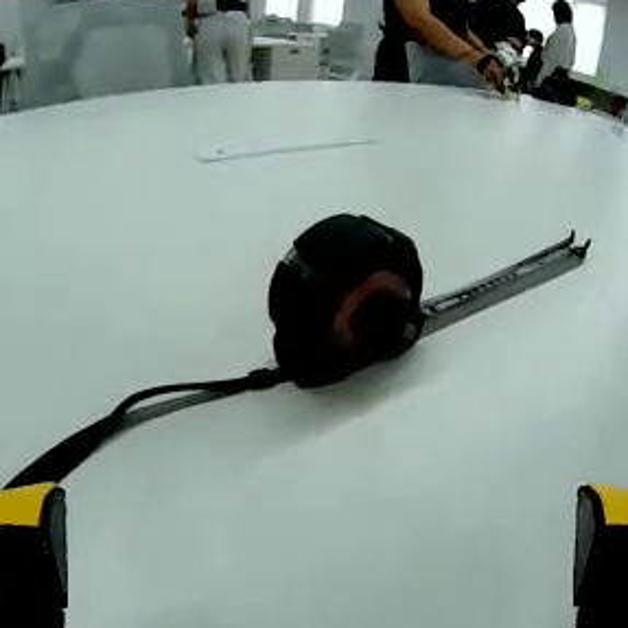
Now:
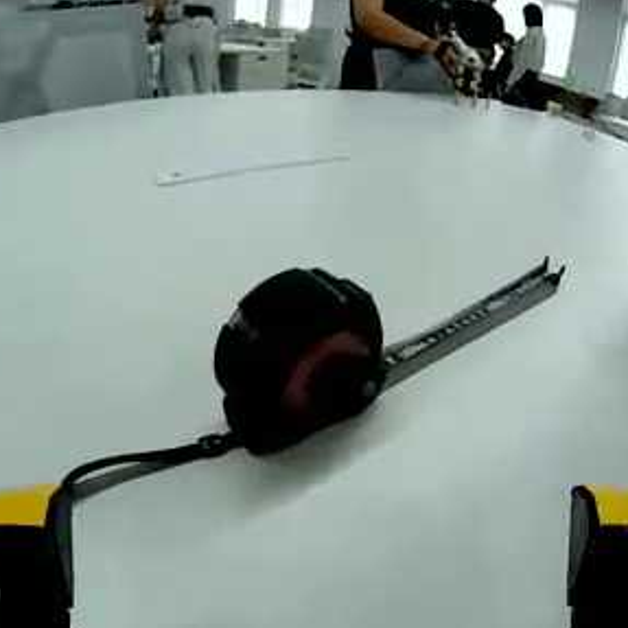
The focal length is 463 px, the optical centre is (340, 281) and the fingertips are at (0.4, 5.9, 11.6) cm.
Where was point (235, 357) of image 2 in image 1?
[288, 294]
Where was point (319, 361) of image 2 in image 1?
[364, 297]
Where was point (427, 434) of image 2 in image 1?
[461, 379]
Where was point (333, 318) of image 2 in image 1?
[380, 257]
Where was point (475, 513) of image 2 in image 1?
[502, 465]
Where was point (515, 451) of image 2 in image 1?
[543, 399]
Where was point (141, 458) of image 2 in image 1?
[194, 387]
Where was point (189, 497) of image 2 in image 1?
[234, 429]
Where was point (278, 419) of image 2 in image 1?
[325, 353]
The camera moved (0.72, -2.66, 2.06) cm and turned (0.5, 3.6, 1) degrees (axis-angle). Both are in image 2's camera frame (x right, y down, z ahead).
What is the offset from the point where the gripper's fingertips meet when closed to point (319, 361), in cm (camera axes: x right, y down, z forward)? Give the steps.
In image 1: (364, 297)
Lens distortion: small
Without the rotation = (364, 297) rotated by (-0.5, -3.6, -1) degrees = (335, 301)
Parallax in y = 301 - 361 = -60 px
Pixels from centre = 301 - 281 = 20 px
Depth = (focal length · move down - pixels from centre · move ahead) / parallax = (463 · (-2.66) - 20 · 2.06) / (-60) = (-1231.58 - 41.2) / (-60) = -1272.78 / (-60) = 21.2 cm
Right of the camera = (x - centre x) · depth / focal length = (319 - 340) · 21.2 / 463 = -1.0 cm
Down from the camera = (y - centre y) · depth / focal length = (361 - 281) · 21.2 / 463 = 3.7 cm
Offset = (right, down, depth) - fingertips = (-1.0, 3.7, 21.2) - (0.4, 5.9, 11.6) = (-1.4, -2.2, 9.6) cm
Between the fingers? no
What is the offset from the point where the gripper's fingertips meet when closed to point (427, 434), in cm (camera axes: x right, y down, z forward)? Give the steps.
In image 1: (461, 379)
Lens distortion: too large to triangulate
Depth ≈ 25.0 cm
Right of the camera ≈ 4.9 cm
Down from the camera ≈ 8.7 cm
Offset = (right, down, depth) - fingertips = (4.9, 8.7, 25.0) - (0.4, 5.9, 11.6) = (4.5, 2.8, 13.4) cm
Between the fingers? no
